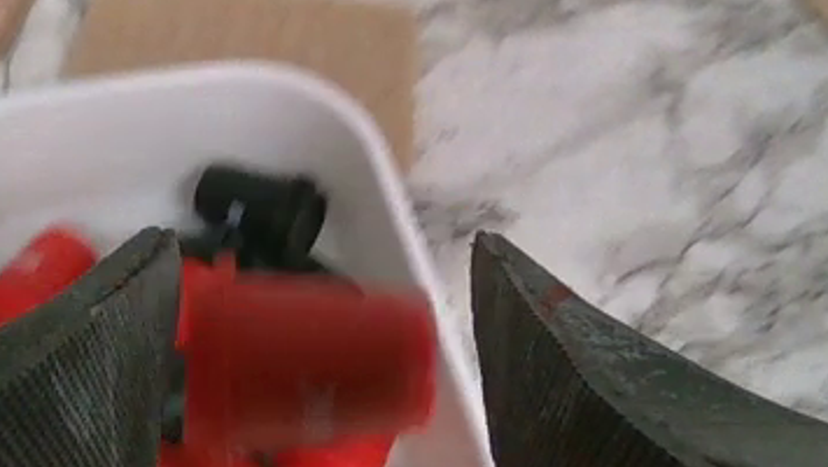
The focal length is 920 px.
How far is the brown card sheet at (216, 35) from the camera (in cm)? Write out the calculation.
True size ≈ 15.0 cm
Endpoints: (90, 2), (415, 89)
Apparent size = sqrt((415 - 90)^2 + (89 - 2)^2) = 336 px
Distance = focal length * true size / apparent size = 920 * 15.0 / 336 = 41.1 cm
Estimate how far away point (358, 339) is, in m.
0.155
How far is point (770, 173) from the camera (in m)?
0.406
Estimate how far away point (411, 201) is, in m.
0.376
